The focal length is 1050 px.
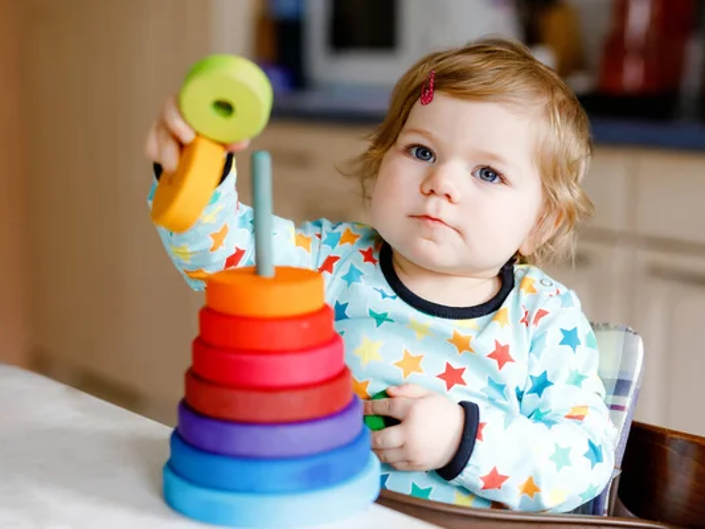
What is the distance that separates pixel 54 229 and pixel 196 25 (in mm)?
927

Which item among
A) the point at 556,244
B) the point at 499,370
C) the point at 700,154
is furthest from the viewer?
the point at 700,154

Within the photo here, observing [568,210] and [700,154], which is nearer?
[568,210]

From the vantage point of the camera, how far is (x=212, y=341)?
60 cm

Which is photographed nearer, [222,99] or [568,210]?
[222,99]

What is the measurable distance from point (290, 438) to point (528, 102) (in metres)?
0.51

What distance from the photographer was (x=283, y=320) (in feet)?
1.93

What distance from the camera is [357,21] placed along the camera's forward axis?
3.06m

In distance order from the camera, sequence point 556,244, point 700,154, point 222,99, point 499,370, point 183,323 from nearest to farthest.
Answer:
point 222,99
point 499,370
point 556,244
point 700,154
point 183,323

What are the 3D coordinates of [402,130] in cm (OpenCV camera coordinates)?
(5, -13, 101)

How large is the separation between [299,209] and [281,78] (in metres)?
0.53

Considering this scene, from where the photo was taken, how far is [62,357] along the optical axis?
3553mm

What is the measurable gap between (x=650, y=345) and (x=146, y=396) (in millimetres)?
1711

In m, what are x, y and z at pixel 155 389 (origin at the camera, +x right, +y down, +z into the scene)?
(-0.61, 0.39, 3.23)

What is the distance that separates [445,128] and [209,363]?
0.44 m

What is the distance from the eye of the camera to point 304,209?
272cm

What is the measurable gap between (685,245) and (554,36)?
961 mm

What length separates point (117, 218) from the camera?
3215 mm

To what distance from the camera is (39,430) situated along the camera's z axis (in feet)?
2.36

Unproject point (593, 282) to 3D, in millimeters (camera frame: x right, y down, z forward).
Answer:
(508, 38, 2199)

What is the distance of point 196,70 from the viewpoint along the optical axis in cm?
59

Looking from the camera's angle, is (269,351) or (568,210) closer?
(269,351)

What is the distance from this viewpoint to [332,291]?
41.3 inches
